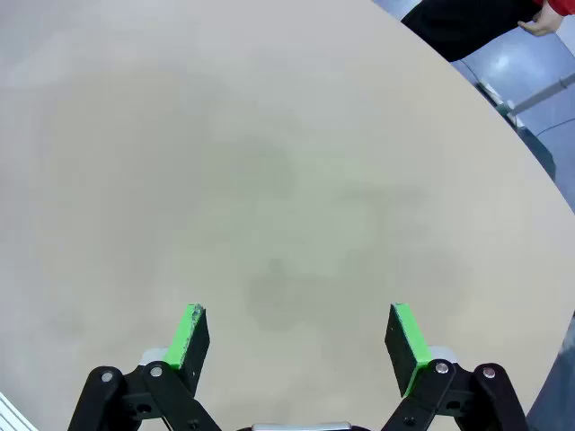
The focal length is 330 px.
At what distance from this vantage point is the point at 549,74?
160.7cm

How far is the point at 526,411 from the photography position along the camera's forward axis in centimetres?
28.8

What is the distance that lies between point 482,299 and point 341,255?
0.166 metres

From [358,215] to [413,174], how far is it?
0.071 metres

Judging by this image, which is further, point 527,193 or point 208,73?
point 527,193

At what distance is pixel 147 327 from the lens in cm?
23.5

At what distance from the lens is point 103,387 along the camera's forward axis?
0.260 feet

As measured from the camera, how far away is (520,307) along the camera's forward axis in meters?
0.297

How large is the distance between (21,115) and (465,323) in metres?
0.493

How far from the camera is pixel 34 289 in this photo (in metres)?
0.219

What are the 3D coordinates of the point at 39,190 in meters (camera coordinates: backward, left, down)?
(-0.230, 0.223, -0.028)

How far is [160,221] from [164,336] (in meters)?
0.093

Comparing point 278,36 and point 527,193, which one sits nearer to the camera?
point 278,36

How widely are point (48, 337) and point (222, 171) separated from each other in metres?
0.216

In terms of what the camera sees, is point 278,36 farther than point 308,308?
Yes

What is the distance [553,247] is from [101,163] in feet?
1.679

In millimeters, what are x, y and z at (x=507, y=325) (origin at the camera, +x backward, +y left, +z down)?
(-291, -242, 115)

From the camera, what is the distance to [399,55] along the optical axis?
0.305 metres

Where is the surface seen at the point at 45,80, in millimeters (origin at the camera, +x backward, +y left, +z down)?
(-240, 246, -143)

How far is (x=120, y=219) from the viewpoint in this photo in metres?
0.241

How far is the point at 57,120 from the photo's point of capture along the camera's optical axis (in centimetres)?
23.9
